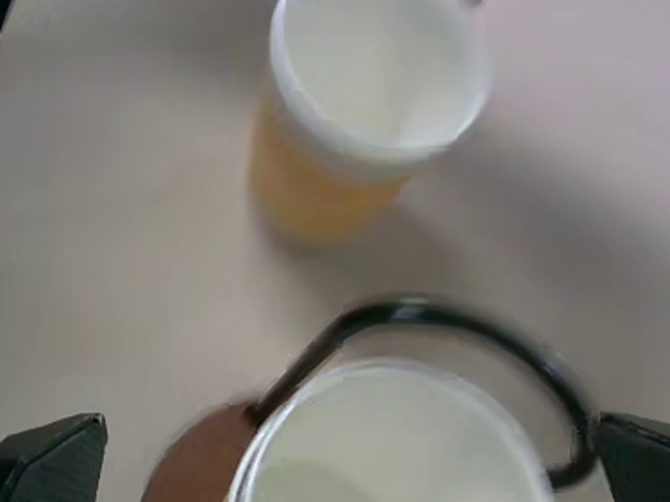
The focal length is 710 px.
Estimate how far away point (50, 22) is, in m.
0.30
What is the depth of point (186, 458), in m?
0.25
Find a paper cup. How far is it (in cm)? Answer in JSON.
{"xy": [379, 79], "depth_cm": 26.1}
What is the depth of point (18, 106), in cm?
28.2
